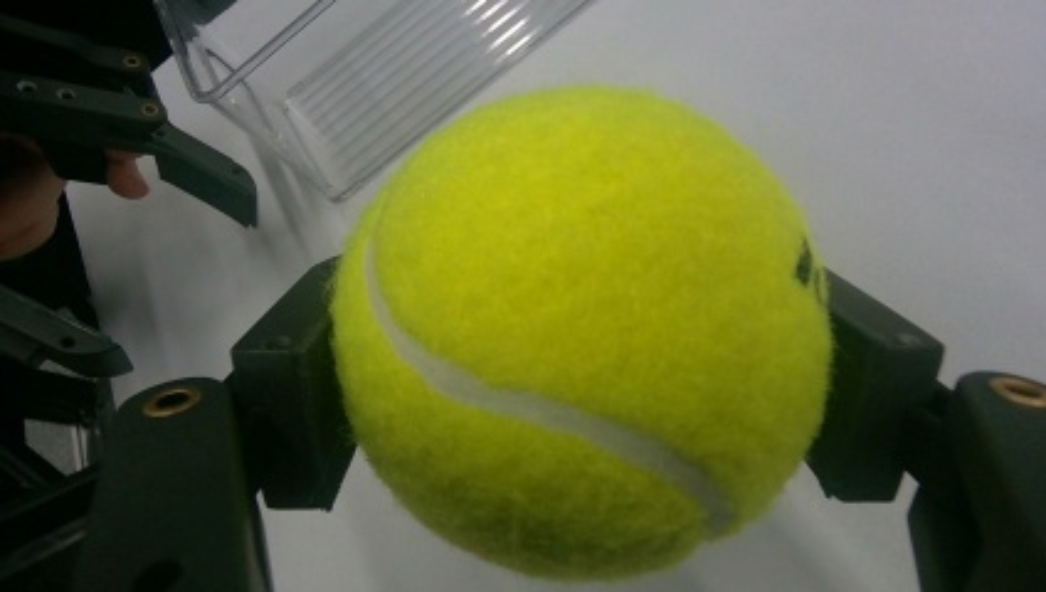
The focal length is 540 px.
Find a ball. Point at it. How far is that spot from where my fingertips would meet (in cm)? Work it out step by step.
Where the fingertips would meet: at (564, 326), depth ~ 11.2 cm
Ball: at (580, 329), depth ~ 5.4 cm
Forward = object depth - fingertip depth = 5.4 - 11.2 = -5.8 cm
Right of the fingertips ~ -0.3 cm
Down from the fingertips ~ -0.3 cm
Total distance = sqrt(forward**2 + right**2 + down**2) = sqrt((-5.8)**2 + (-0.3)**2 + (-0.3)**2) = 5.8 cm
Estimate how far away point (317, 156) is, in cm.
26.2
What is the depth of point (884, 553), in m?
0.131
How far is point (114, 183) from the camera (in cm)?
21.1
